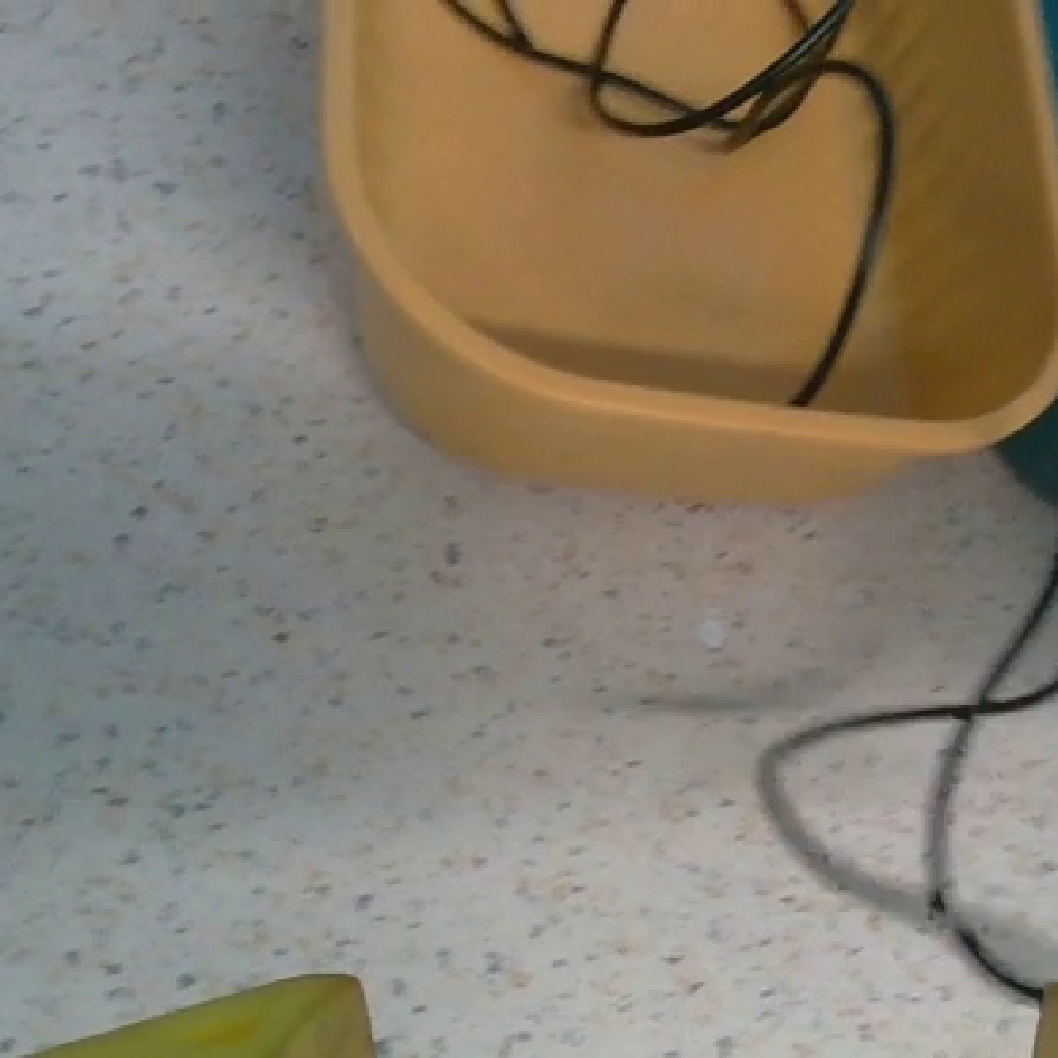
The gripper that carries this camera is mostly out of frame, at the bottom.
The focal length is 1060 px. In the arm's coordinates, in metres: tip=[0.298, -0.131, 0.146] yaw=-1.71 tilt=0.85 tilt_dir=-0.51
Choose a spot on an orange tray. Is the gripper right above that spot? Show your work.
Orange tray: at (633, 408)
Where the gripper would land: (447, 1006)
Error right in the image ≈ 0.014 m
Error up in the image ≈ 0.103 m
Image right, in the arm's axes = (cos(yaw), sin(yaw)) = (cos(-1.71), sin(-1.71)) = (-0.139, -0.990)
Image up, in the arm's axes = (-sin(yaw), cos(yaw)) = (0.990, -0.139)
Move = error right × image right + error up × image up = 0.014 × (-0.139, -0.990) + 0.103 × (0.990, -0.139) = (0.100, -0.028) m
New position = tip + move = (0.298, -0.131) + (0.100, -0.028) = (0.398, -0.159) m
Distance to move = √(0.100² + (-0.028)²) = 0.104 m
Lined up (within 0.02 m)? 0.104 ≥ 0.02, so no
